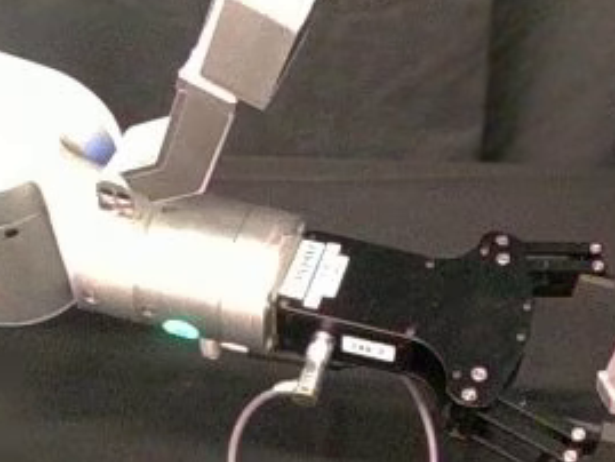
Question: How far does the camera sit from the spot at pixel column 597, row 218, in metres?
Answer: ~0.704 metres

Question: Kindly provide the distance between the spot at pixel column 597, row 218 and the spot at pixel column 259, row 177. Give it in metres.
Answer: ~0.279 metres

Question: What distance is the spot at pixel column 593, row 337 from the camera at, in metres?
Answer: ~0.540 metres

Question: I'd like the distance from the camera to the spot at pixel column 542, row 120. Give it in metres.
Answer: ~0.793 metres

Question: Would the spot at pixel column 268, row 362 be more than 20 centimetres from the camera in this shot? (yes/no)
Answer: Yes

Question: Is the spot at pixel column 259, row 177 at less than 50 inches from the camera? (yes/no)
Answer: Yes

